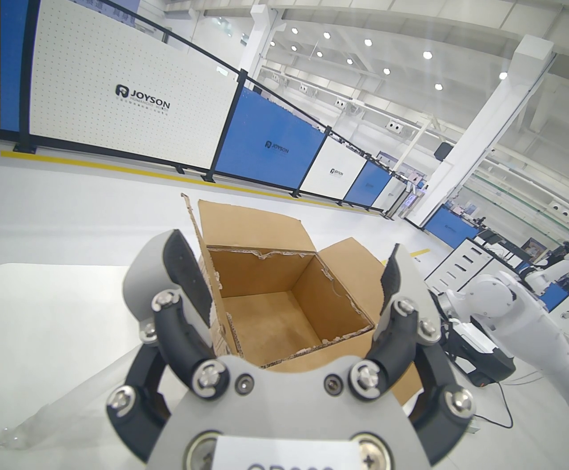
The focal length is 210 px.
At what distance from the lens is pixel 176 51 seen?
1586 millimetres

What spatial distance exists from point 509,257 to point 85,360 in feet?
26.140

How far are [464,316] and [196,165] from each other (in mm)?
2497

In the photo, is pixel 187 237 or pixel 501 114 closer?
pixel 187 237

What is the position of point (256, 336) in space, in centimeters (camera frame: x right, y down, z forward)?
(-7.5, 22.9, 47.6)

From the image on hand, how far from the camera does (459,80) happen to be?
6.343 metres

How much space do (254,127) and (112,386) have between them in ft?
8.294

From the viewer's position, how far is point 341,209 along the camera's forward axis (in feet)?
13.799

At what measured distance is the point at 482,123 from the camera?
15.954 ft

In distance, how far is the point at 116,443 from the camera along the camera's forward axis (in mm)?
247

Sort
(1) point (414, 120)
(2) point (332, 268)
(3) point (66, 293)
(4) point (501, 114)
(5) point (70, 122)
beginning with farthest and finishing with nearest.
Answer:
(1) point (414, 120)
(4) point (501, 114)
(5) point (70, 122)
(2) point (332, 268)
(3) point (66, 293)

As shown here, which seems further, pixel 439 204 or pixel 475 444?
pixel 439 204

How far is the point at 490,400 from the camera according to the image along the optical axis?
5.158 ft

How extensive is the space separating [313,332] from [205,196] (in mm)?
1935

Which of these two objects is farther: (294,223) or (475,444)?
(475,444)

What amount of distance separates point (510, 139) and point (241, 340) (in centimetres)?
951.8

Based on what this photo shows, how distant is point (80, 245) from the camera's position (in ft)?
3.553

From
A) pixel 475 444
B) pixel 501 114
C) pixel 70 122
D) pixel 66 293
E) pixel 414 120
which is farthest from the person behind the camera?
pixel 414 120

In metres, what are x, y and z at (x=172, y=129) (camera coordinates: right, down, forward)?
(-1.096, -0.990, 1.934)

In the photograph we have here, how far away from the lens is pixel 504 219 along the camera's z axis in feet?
22.528

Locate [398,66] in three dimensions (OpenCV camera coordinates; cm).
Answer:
(396.8, -613.3, 735.1)

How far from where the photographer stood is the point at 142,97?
1663 mm

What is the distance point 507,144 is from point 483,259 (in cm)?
668.8
